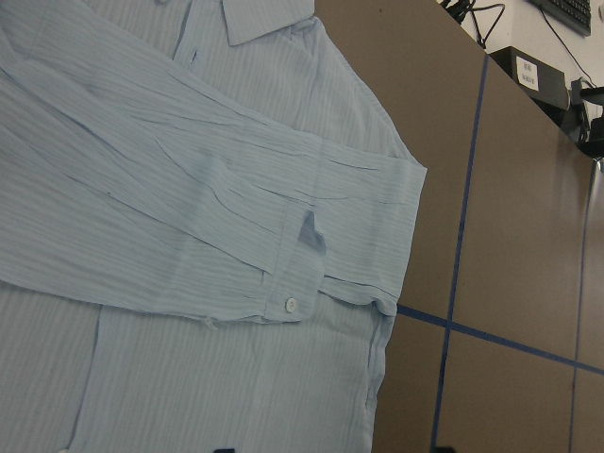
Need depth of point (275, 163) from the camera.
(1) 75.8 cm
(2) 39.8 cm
(2) 39.8 cm

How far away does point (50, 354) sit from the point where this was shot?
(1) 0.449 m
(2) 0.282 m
(2) 0.282 m

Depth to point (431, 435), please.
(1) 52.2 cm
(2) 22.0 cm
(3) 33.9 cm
(1) 52.2 cm

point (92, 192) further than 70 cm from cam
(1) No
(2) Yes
(1) No

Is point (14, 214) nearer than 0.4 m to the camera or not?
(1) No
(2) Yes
(2) Yes

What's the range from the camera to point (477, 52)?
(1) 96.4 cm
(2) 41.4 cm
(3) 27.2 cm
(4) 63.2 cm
(4) 63.2 cm

